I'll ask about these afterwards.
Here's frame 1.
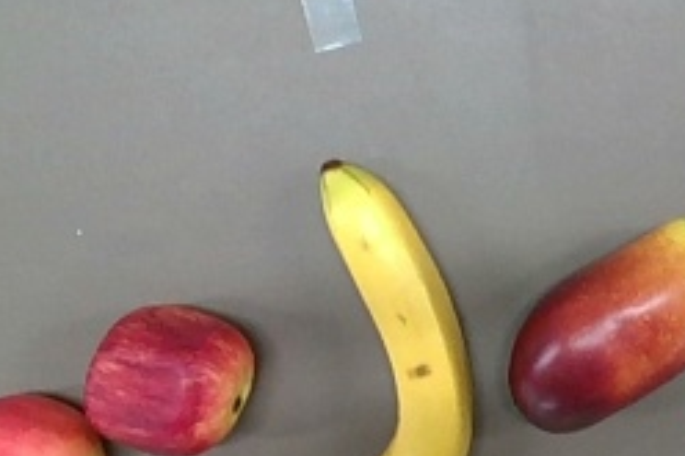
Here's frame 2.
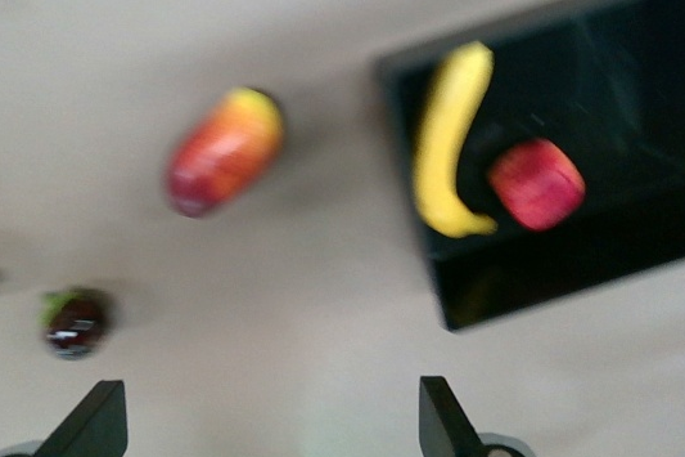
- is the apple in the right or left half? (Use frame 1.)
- left
